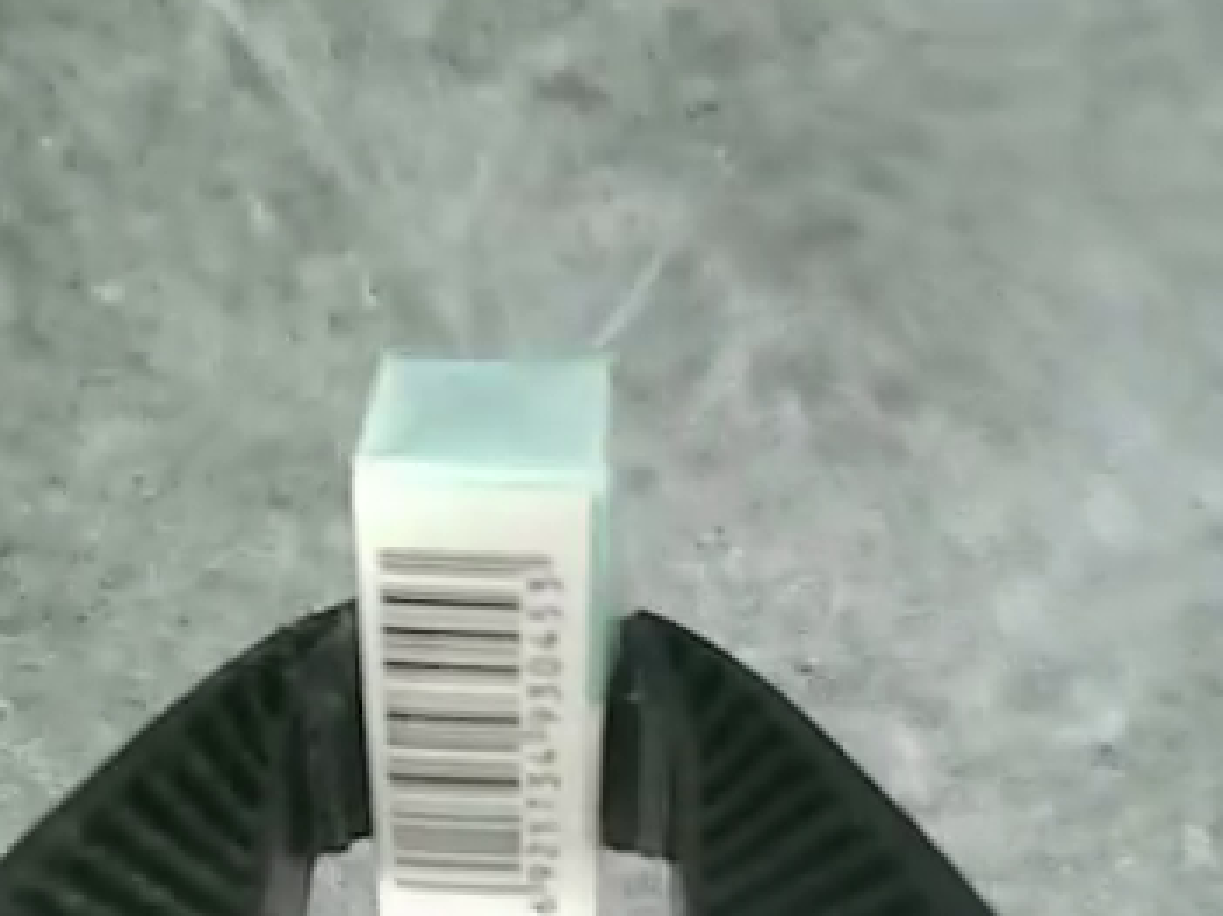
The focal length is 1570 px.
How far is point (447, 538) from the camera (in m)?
0.113
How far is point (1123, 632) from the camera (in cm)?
20.4
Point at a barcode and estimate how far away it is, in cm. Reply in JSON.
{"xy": [451, 607], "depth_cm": 11.5}
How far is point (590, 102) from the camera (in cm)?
16.2
